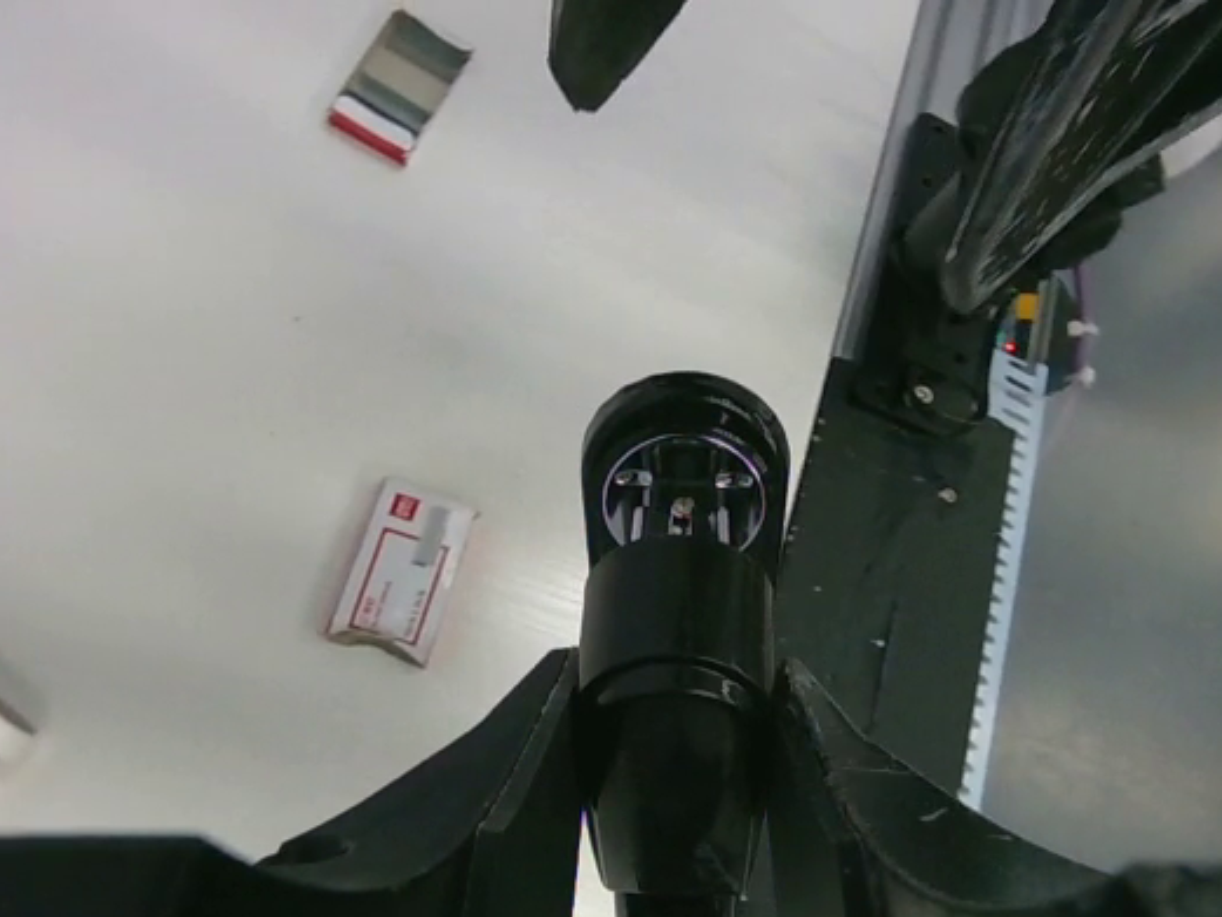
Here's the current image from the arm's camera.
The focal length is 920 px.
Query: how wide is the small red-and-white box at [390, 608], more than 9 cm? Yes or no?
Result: no
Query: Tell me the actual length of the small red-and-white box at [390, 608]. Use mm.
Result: approx. 64 mm
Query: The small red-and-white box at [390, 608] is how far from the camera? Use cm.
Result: approx. 35.6 cm
